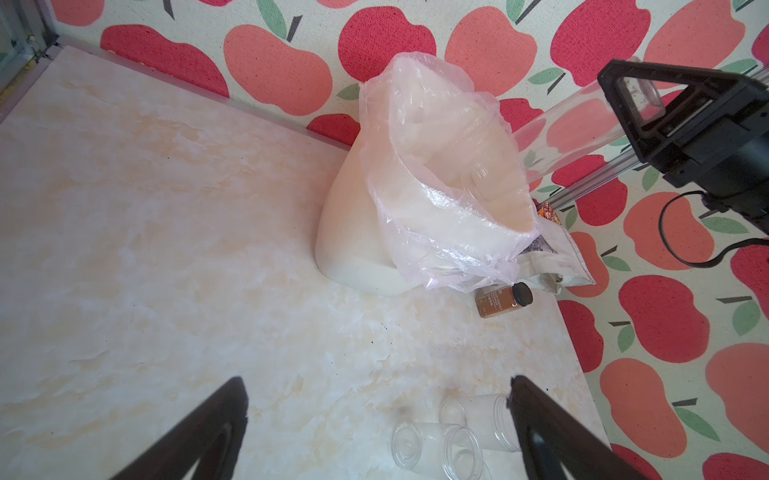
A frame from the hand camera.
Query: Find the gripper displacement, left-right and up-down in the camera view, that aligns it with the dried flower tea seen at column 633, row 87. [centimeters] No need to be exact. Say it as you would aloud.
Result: Right: nineteen centimetres, up: nine centimetres.
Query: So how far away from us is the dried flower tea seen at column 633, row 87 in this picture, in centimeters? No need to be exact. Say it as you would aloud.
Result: Twenty centimetres.
